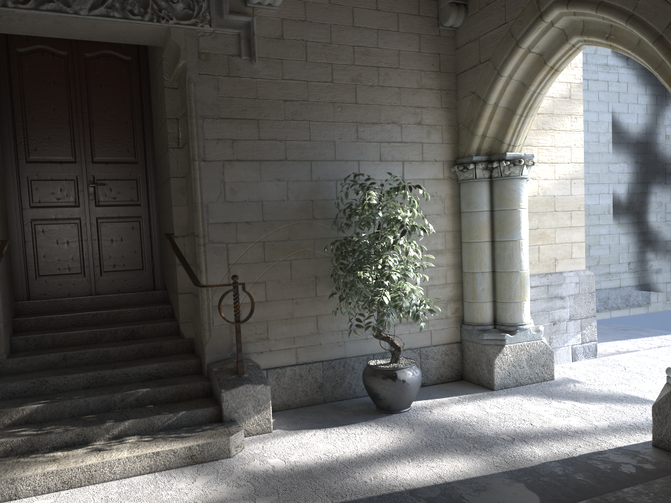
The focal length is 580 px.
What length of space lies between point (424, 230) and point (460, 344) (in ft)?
4.41

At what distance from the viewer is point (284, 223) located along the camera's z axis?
3.98 meters

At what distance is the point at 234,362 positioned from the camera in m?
3.71

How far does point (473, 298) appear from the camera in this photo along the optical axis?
4.44 m

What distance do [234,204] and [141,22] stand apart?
4.01 feet

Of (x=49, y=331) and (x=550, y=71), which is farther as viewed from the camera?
(x=49, y=331)

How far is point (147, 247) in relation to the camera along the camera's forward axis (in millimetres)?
4763

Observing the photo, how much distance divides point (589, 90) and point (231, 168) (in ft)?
18.9

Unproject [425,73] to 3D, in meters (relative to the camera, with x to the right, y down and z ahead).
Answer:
(0.68, -1.54, 4.36)

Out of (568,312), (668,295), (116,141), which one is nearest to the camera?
(116,141)

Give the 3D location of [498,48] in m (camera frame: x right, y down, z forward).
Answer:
(1.13, -1.59, 4.00)

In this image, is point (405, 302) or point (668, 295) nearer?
point (405, 302)

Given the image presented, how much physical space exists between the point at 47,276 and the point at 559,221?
419 cm

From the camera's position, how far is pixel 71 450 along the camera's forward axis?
3.10 m

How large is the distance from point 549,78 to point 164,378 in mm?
3250

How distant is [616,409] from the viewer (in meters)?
3.71

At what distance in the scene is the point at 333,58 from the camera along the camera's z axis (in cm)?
406

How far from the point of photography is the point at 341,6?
13.3ft

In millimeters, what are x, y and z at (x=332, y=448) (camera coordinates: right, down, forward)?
(-17, 956, 3267)

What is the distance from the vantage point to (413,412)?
3851 mm

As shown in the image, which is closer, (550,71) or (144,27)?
(144,27)

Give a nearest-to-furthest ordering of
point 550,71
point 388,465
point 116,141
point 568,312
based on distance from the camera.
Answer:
point 388,465, point 550,71, point 116,141, point 568,312

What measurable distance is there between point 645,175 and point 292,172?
3.24 m
